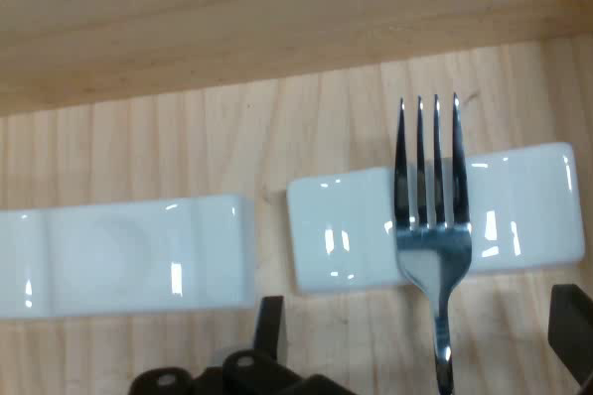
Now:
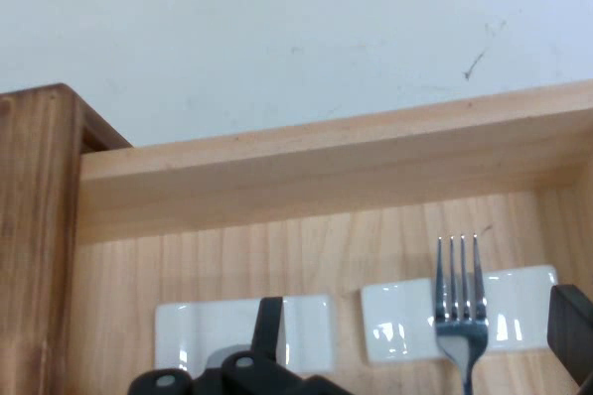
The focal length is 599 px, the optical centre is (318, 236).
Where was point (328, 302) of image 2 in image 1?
[240, 208]
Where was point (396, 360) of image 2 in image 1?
[339, 287]
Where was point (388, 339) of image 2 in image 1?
[327, 256]
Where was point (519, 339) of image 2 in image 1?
[517, 254]
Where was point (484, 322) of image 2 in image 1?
[465, 228]
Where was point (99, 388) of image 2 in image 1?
out of view
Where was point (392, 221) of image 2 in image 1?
[336, 90]
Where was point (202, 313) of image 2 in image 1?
[53, 224]
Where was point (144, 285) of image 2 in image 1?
out of view
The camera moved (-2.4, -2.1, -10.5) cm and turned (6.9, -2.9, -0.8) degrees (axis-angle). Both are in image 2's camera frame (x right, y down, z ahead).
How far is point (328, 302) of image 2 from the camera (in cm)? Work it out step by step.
Match in image 1: (240, 208)
Lens distortion: small
With the camera's turn undone = (240, 208) rotated by (-6.9, 2.9, 0.8) degrees = (270, 279)
Parallax in x = 270 - 328 = -58 px
Pixels from centre = 270 - 318 = -48 px
Depth = (focal length · move right - pixels from centre · move ahead) / parallax = (599 · (-2.4) - (-48) · (-10.5)) / (-58) = (-1437.6 - 504) / (-58) = -1941.6 / (-58) = 33.5 cm
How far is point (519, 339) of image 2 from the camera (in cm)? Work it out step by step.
Match in image 1: (517, 254)
Lens distortion: small
With the camera's turn undone = (517, 254) rotated by (-6.9, 2.9, 0.8) degrees = (553, 331)
Parallax in x = 553 - 519 = 34 px
Pixels from centre = 553 - 318 = 235 px
Depth = (focal length · move right - pixels from centre · move ahead) / parallax = (599 · (-2.4) - 235 · (-10.5)) / 34 = (-1437.6 - (-2467.5)) / 34 = 1029.9 / 34 = 30.3 cm
